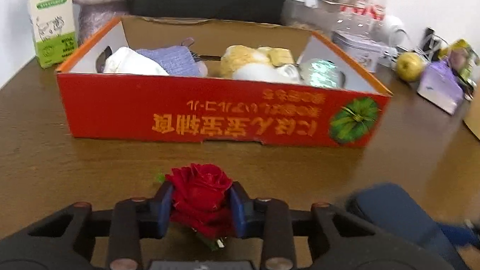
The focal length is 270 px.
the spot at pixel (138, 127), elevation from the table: 0.8 inches
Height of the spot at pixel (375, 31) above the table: 3.0 inches
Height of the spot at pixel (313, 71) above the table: 2.0 inches
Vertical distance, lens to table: 6.2 inches
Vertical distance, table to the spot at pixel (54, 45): 1.4 inches
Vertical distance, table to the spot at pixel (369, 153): 0.0 inches
